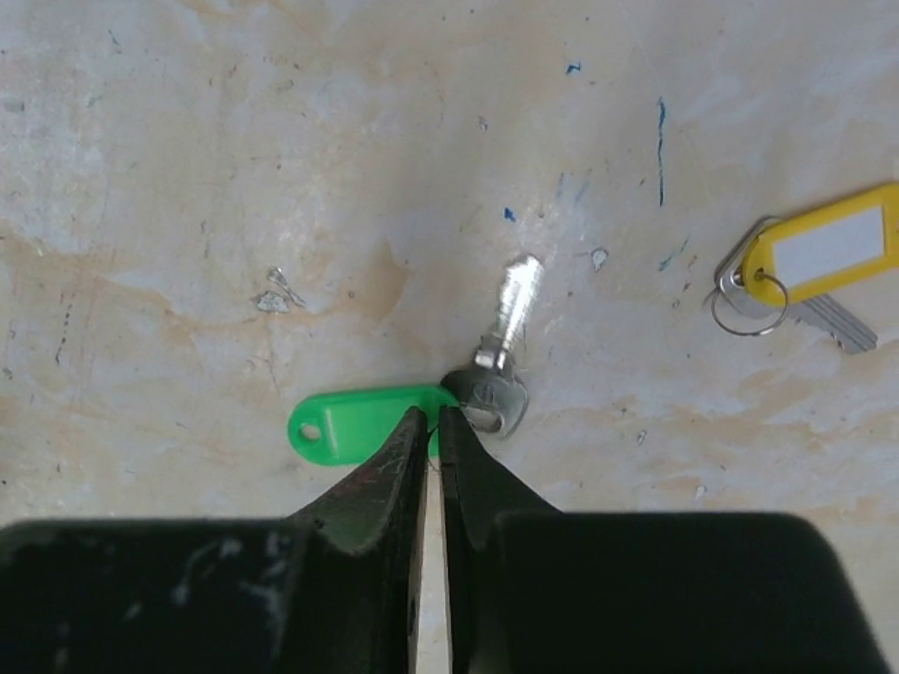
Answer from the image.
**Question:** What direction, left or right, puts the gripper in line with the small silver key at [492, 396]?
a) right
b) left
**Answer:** a

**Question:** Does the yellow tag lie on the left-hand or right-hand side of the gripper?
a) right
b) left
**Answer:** a

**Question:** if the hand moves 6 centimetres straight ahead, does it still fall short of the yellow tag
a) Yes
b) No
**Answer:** b

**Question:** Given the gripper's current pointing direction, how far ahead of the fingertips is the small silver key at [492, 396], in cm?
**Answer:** 0.6 centimetres

